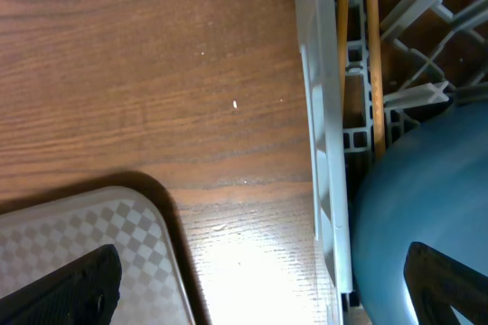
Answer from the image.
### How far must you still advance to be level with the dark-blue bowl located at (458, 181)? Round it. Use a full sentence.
Along the gripper's pointing direction, the dark-blue bowl located at (458, 181) lies ahead of the fingertips by 6 centimetres.

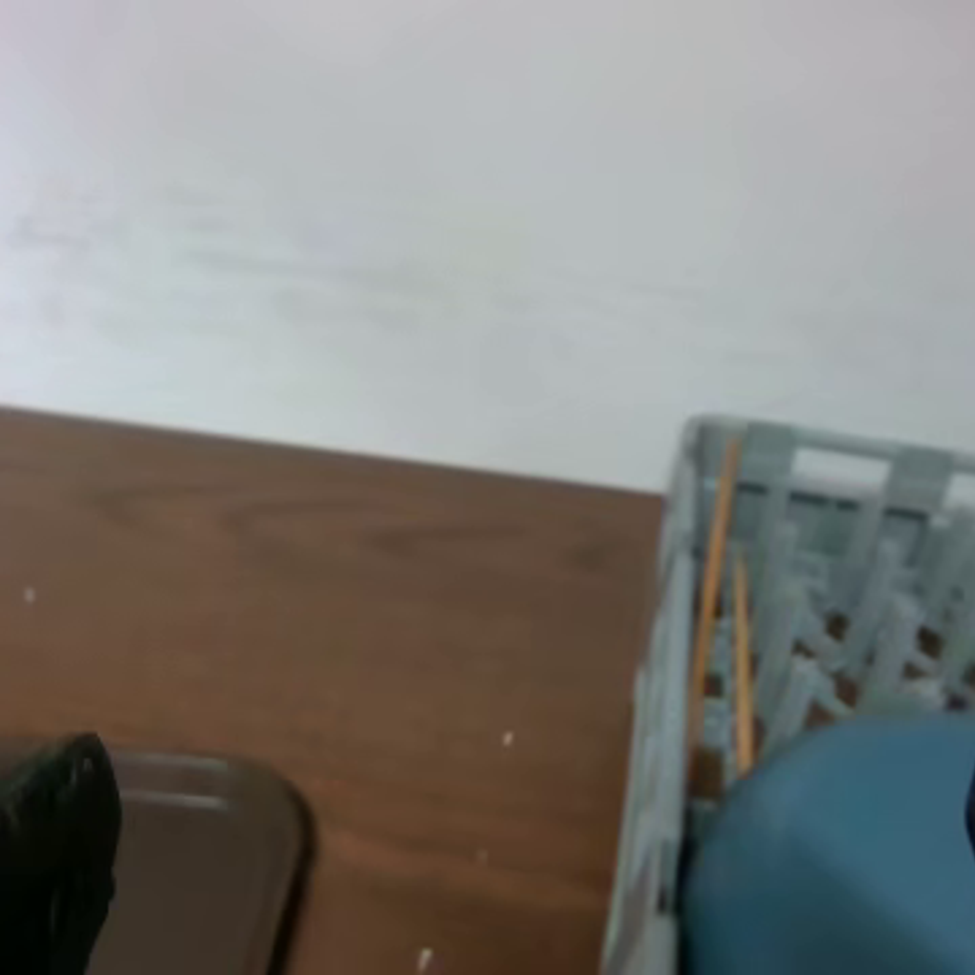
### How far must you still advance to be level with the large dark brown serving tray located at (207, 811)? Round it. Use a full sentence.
Along the gripper's pointing direction, the large dark brown serving tray located at (207, 811) lies ahead of the fingertips by 22 centimetres.

